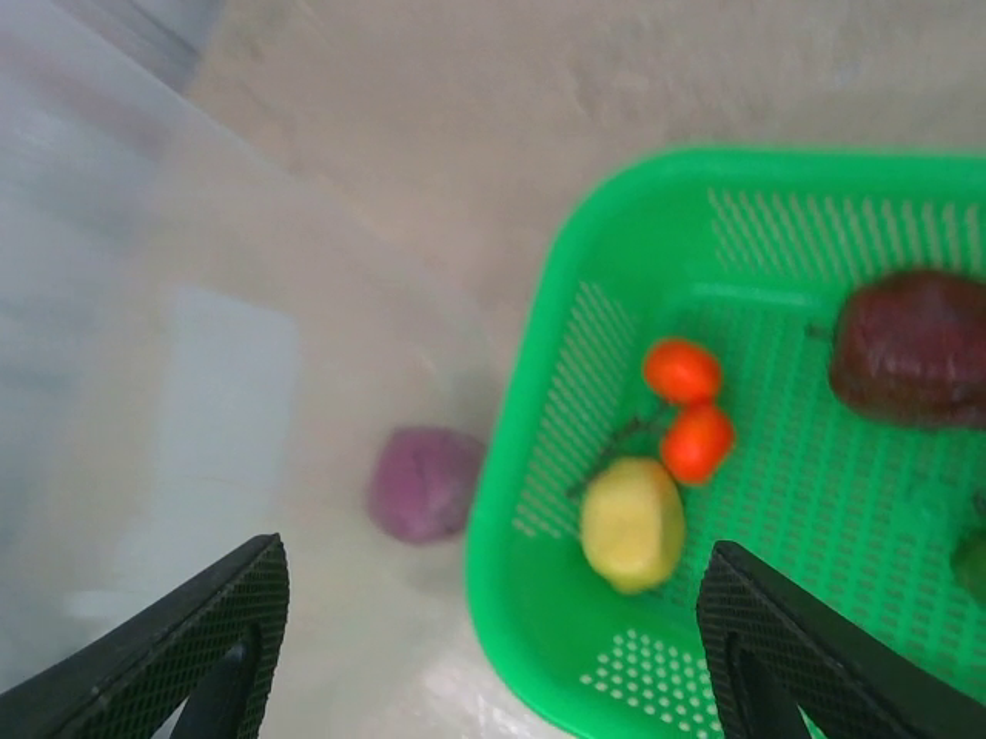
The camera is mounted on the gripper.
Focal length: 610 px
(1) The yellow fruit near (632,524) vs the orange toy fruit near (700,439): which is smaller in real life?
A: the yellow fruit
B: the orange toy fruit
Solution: B
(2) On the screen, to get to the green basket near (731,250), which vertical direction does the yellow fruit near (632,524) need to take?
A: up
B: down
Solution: A
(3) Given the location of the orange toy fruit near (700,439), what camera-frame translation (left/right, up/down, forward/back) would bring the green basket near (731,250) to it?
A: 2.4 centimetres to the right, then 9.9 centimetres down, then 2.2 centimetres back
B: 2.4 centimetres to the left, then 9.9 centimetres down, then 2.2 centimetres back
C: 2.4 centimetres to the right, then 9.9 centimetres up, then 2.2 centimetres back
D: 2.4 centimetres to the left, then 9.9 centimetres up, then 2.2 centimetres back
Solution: B
